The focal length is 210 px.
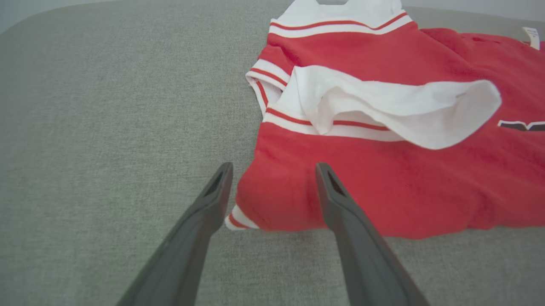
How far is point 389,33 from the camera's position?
0.205 m

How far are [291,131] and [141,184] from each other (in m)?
0.105

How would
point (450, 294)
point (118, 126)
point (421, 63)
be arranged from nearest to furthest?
point (450, 294)
point (118, 126)
point (421, 63)

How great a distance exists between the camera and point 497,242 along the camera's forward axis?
128 millimetres

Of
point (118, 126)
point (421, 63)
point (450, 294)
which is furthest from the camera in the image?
point (421, 63)

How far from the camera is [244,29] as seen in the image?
0.734 feet

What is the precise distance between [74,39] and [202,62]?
0.161 meters

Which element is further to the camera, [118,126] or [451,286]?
[118,126]

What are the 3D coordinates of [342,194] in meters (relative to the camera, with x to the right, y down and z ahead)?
(0.030, 0.020, 0.085)

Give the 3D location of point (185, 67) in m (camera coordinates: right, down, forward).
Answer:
(-0.077, -0.072, 0.188)

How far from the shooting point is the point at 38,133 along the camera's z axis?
157 millimetres

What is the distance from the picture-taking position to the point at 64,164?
0.143 m

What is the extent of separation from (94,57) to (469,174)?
1.079 ft

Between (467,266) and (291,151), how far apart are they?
5.25 inches

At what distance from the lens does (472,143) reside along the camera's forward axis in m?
0.136

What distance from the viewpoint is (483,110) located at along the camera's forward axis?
10.2 centimetres

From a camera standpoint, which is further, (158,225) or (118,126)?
(118,126)

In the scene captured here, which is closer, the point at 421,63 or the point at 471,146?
the point at 471,146

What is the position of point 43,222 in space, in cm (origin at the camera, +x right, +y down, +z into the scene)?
(-14.6, 4.9, 12.6)

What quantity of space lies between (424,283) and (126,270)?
0.573ft

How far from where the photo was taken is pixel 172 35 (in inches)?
8.44

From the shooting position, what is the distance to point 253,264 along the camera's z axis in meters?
0.119

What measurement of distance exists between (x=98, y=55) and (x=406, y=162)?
0.286 meters
